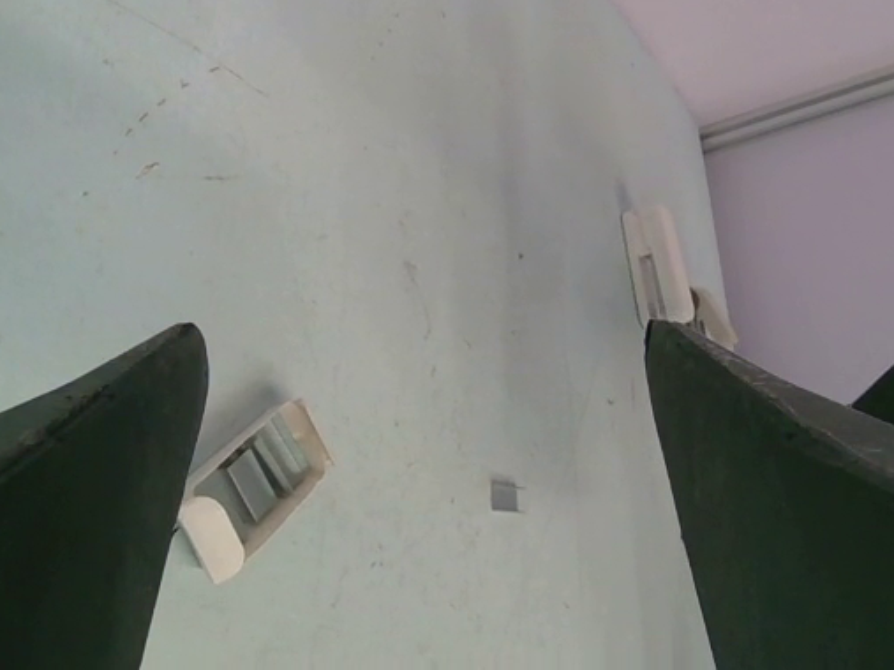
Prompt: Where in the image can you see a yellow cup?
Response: yellow cup not found

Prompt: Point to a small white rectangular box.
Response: 256,480

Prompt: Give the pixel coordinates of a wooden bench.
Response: not found

